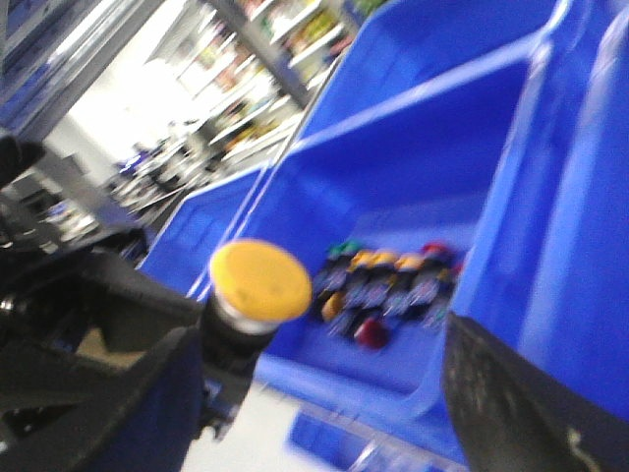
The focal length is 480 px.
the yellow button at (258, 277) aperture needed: 1.4 inches.
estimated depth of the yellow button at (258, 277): 6.5 inches.
